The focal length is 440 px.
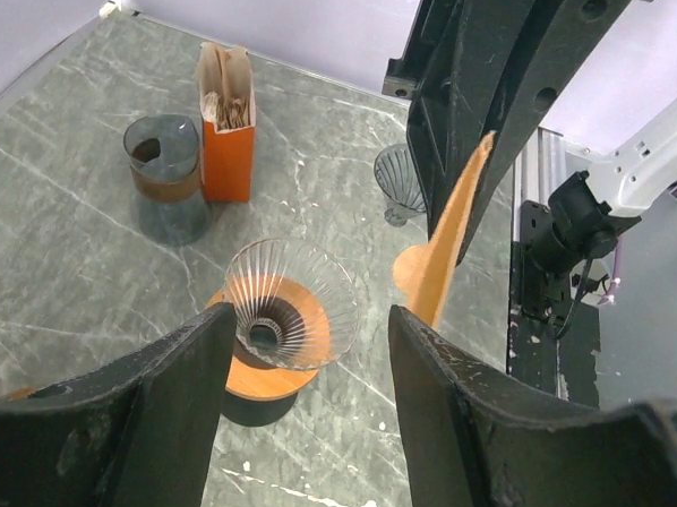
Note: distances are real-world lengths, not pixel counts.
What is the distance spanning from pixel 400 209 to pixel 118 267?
1.125ft

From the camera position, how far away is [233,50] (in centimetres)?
50.4

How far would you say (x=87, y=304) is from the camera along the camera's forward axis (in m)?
0.461

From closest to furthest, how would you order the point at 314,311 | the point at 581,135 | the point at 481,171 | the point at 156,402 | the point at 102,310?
1. the point at 156,402
2. the point at 481,171
3. the point at 314,311
4. the point at 102,310
5. the point at 581,135

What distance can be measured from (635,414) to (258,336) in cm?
31.7

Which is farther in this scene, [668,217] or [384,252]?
[668,217]

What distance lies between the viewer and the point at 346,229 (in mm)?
586

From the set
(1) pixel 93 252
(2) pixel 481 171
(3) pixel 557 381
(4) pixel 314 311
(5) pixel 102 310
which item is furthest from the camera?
(3) pixel 557 381

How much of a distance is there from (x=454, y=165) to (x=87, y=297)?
0.430 meters

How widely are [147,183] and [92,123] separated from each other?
232mm

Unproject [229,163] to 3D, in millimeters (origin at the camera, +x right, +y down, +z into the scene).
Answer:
(-126, -104, 511)

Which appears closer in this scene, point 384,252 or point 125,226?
point 125,226

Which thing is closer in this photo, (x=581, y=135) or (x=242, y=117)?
(x=242, y=117)

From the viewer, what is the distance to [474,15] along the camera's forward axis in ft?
0.510

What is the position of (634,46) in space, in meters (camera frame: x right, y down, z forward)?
(0.432, -0.302, 0.657)

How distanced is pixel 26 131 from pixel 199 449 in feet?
2.020

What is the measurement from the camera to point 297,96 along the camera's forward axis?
2.319 ft

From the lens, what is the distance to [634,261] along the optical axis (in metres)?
0.666

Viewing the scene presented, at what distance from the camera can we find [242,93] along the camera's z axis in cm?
51.0

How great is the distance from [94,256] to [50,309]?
0.240 feet

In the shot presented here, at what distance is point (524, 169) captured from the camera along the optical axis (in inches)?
28.65

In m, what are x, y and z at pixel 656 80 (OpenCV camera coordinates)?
(0.485, -0.264, 0.687)

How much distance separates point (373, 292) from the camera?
54.2 cm
